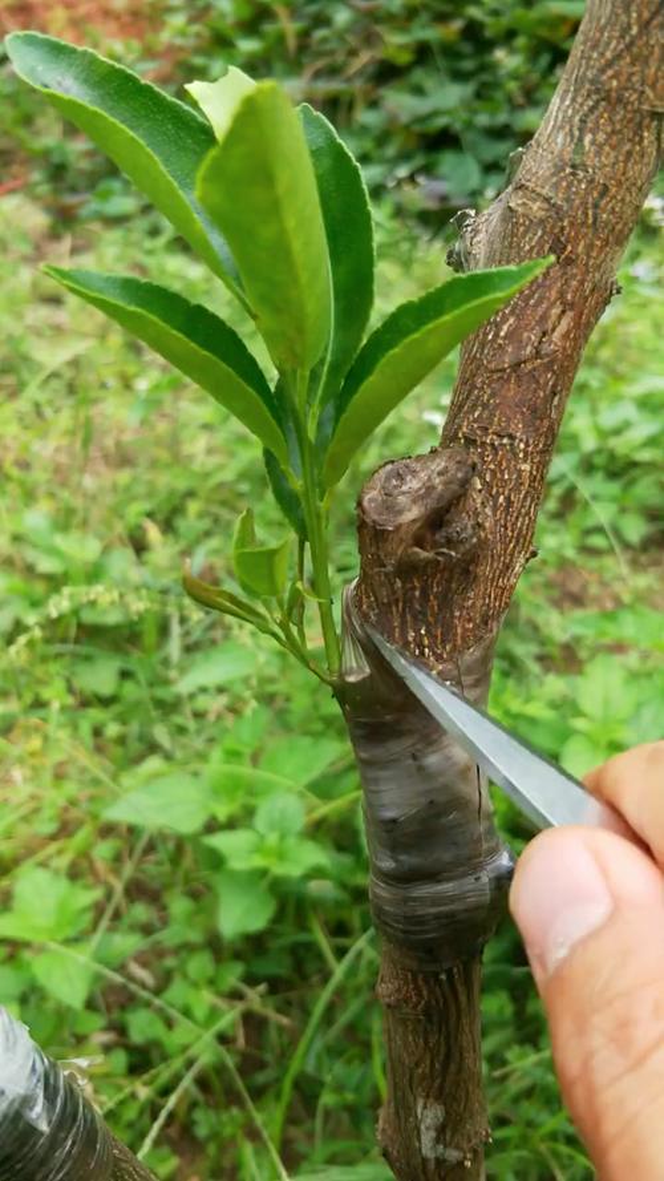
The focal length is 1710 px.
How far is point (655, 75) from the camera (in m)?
0.256
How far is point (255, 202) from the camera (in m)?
0.195
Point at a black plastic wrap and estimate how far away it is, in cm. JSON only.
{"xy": [422, 808], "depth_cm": 25.8}
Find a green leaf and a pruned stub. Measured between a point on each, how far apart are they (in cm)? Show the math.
Green leaf: pixel (341, 242), depth ≈ 23.2 cm
Pruned stub: pixel (418, 545), depth ≈ 24.1 cm
Gap across the image ≈ 4.2 cm
Depth gap = 24.1 − 23.2 = 0.9 cm
Straight-line distance = √(gap across the image² + depth gap²) = √(4.2² + 0.9²) = 4.3 cm
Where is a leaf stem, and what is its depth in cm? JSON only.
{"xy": [315, 528], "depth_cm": 24.1}
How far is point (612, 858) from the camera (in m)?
0.238
